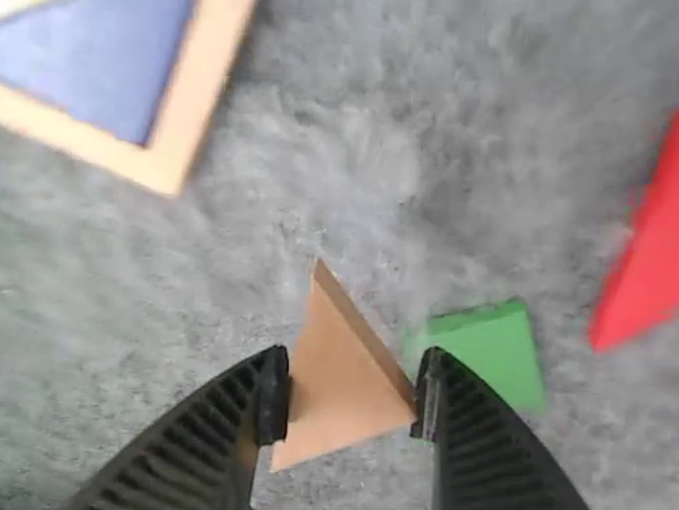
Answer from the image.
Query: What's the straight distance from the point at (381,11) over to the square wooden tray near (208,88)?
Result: Best guess: 4.3cm.
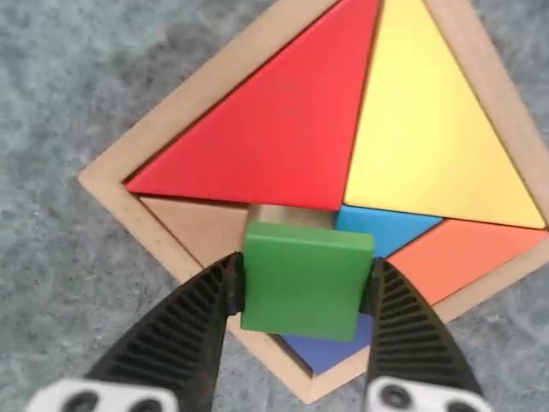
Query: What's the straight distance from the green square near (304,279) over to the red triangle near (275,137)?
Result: Best guess: 4.5cm.
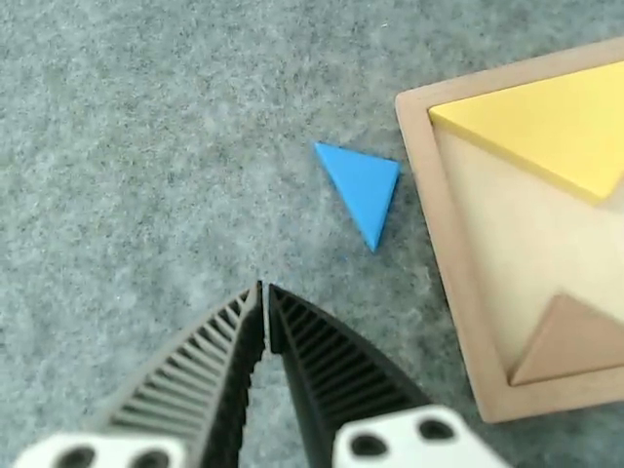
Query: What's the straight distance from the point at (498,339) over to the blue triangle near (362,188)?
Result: Best guess: 7.3cm.
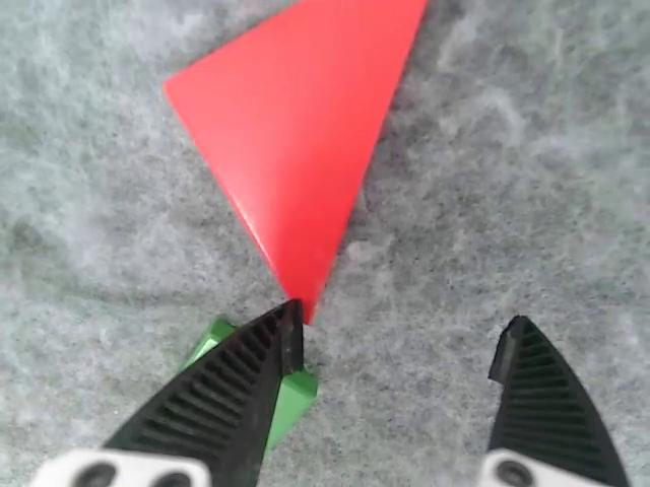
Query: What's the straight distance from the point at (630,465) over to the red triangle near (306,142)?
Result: Best guess: 14.7cm.
